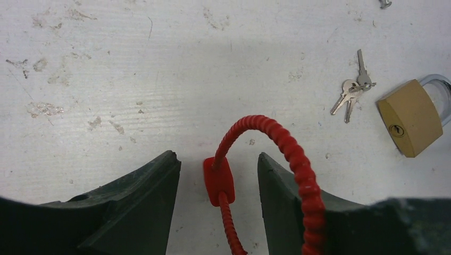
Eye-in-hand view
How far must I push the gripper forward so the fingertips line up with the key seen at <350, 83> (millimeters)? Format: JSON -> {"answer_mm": 101}
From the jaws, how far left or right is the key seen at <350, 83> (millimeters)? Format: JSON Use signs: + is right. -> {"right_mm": 130}
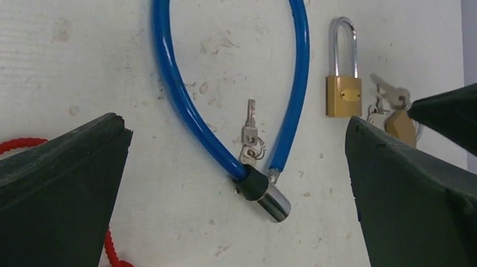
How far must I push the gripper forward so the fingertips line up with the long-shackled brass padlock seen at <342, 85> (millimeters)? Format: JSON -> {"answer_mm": 174}
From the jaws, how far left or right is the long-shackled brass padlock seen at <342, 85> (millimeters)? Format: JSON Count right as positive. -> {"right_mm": 109}
